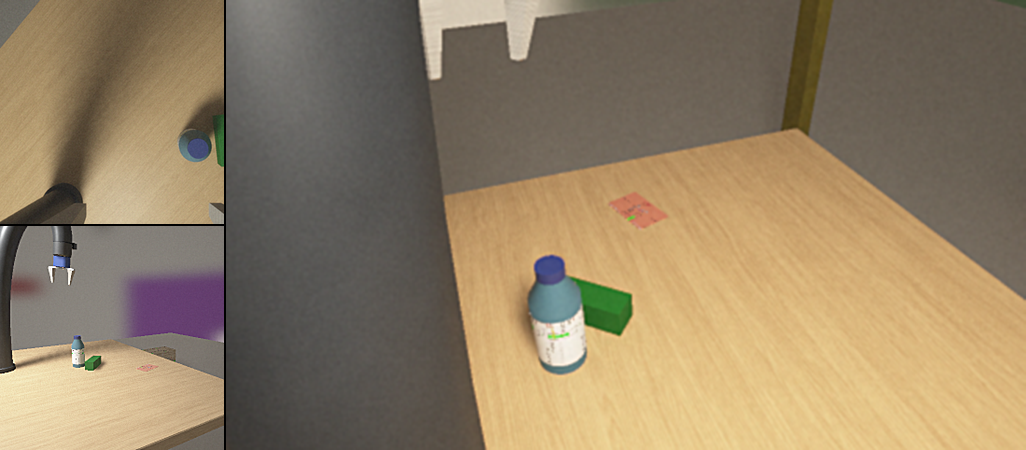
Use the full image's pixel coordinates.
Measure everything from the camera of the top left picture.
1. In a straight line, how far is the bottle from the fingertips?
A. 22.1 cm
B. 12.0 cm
A.
